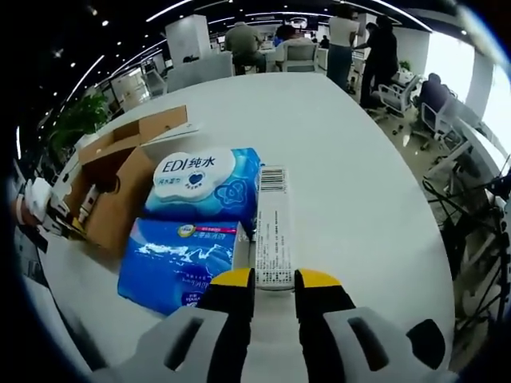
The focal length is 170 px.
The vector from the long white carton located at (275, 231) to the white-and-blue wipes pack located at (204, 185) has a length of 8.5 cm.
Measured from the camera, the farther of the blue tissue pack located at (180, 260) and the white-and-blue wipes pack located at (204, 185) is the white-and-blue wipes pack.
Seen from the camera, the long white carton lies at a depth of 12.1 cm.
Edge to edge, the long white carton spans 2.5 cm.
